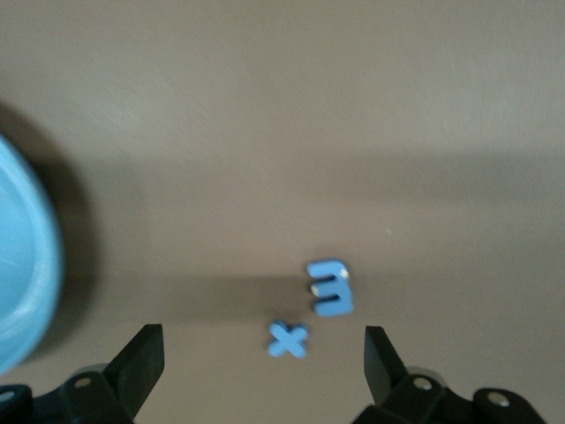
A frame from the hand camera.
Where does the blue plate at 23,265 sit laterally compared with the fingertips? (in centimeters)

left: 16.3

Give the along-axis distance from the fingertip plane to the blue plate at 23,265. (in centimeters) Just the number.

6.1

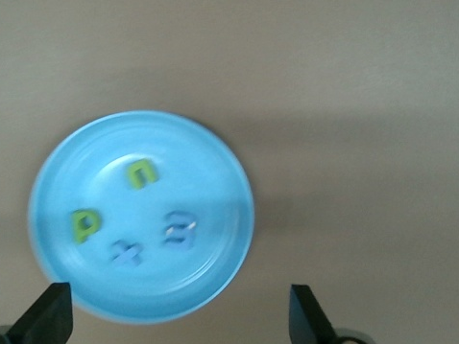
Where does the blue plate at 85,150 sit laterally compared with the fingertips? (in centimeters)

left: 9.7

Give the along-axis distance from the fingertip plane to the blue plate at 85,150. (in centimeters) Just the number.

17.9

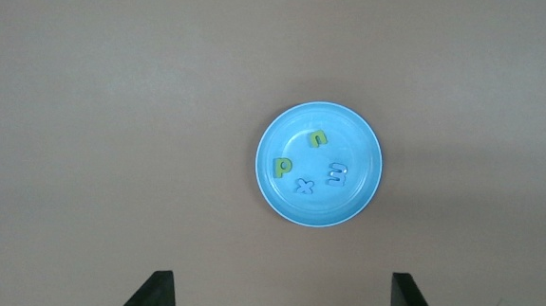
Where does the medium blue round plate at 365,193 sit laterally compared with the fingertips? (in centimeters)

right: 10.5

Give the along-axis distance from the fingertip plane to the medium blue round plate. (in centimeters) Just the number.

42.8

